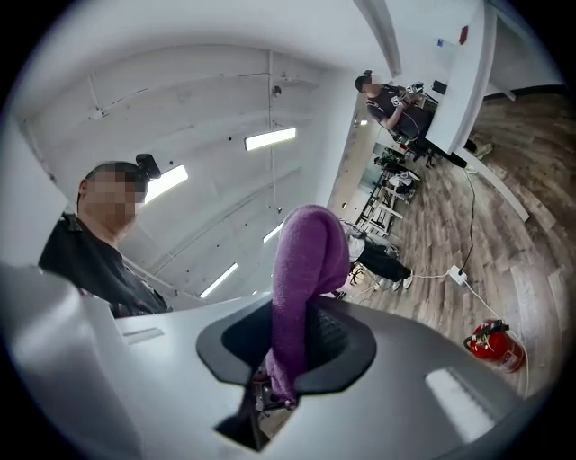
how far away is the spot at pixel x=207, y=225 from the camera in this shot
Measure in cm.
275 centimetres
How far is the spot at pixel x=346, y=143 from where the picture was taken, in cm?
306 centimetres
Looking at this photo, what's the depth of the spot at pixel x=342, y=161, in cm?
348 centimetres
